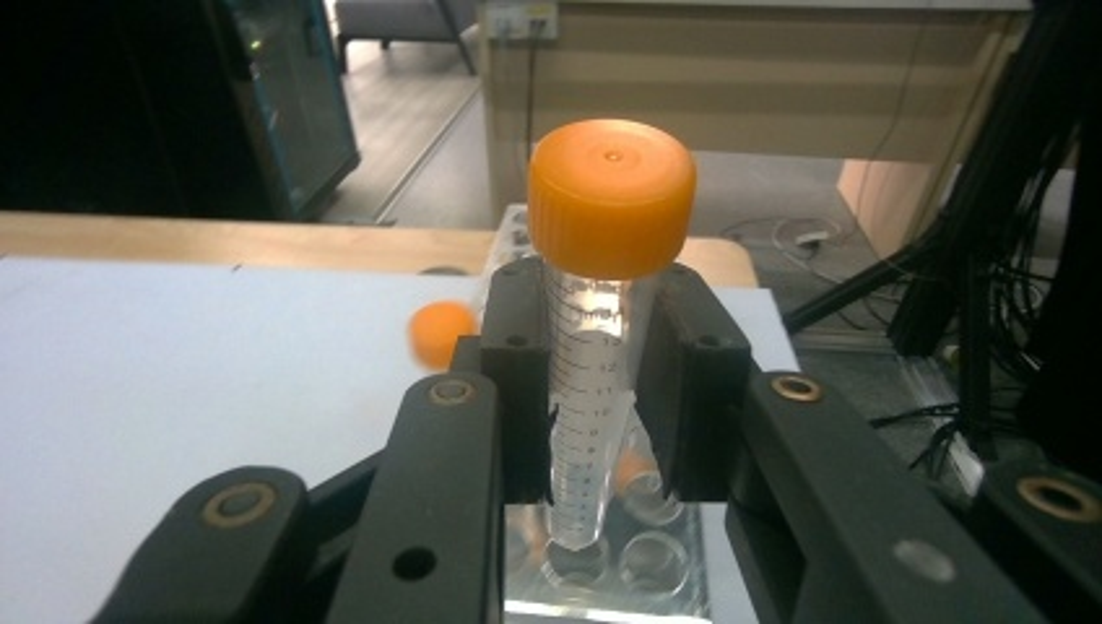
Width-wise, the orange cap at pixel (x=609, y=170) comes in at 21mm.
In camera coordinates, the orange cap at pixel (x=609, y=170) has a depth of 70mm.
